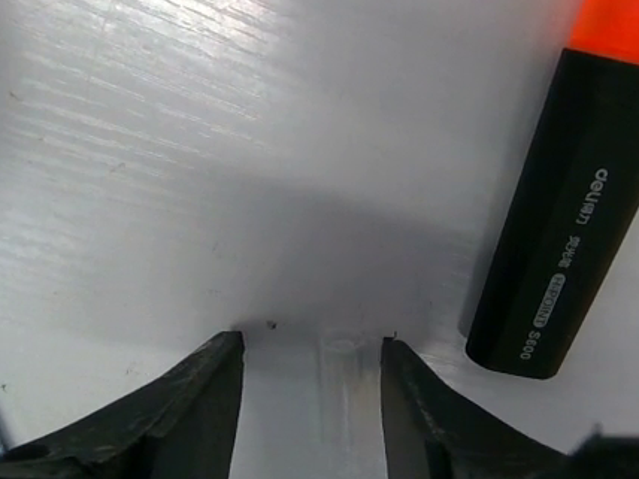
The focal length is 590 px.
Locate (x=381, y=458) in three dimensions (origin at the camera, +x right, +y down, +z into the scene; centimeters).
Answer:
(1.7, 6.2, 16.1)

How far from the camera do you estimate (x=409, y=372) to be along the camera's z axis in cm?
11.1

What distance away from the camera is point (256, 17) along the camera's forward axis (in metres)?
0.125

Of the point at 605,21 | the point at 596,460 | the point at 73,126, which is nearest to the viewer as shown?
the point at 596,460

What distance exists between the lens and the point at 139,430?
0.272 feet

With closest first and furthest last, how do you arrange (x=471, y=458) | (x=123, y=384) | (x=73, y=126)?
(x=471, y=458), (x=73, y=126), (x=123, y=384)

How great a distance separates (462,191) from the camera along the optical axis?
0.136 metres

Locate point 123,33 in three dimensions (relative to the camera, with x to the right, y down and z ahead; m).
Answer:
(-0.041, -0.043, 0.127)

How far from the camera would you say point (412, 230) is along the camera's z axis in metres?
0.139

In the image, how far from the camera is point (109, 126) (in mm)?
133

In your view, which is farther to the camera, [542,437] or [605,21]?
[542,437]

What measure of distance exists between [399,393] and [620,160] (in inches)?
2.54

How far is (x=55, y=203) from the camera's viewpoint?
139mm

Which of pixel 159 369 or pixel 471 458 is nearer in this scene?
pixel 471 458

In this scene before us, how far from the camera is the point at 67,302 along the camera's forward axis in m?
0.147

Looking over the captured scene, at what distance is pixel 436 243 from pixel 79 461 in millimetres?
95

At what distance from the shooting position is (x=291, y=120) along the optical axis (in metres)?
0.131

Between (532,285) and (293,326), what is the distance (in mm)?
58

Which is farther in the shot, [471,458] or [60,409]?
[60,409]

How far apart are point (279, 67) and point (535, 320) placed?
0.080 metres

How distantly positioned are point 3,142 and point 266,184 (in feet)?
0.196

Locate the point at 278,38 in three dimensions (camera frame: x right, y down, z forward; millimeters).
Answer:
(-9, -42, 126)

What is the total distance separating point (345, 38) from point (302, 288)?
0.058m
